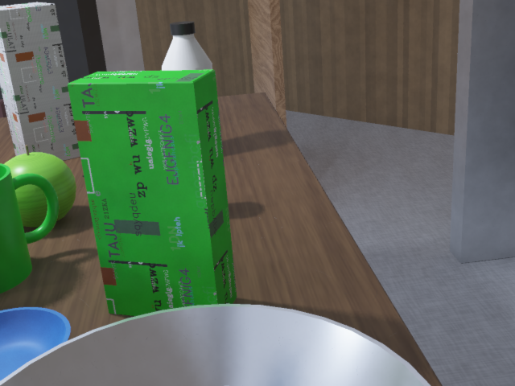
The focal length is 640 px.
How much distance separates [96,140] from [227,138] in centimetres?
47.8

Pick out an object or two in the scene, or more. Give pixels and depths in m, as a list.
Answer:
- box [36, 81]: 0.812 m

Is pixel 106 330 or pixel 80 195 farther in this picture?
pixel 80 195

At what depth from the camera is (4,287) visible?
52.8 centimetres

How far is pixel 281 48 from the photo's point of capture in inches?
77.39

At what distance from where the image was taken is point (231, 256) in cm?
47.7

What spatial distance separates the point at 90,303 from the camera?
0.501m

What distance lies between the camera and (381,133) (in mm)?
2958

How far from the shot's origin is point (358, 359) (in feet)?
1.163

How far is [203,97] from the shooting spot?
1.350 ft

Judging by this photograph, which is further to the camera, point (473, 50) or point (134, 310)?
point (473, 50)

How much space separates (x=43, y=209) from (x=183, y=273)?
0.766 ft

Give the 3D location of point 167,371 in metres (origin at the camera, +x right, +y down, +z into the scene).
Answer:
(-0.054, 0.108, 0.389)

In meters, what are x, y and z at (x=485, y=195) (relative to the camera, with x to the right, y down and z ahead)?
(0.601, 0.007, 1.690)

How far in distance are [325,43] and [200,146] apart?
9.455ft

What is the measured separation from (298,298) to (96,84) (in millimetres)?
214

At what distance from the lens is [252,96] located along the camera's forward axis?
1.143m

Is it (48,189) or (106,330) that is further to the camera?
(48,189)
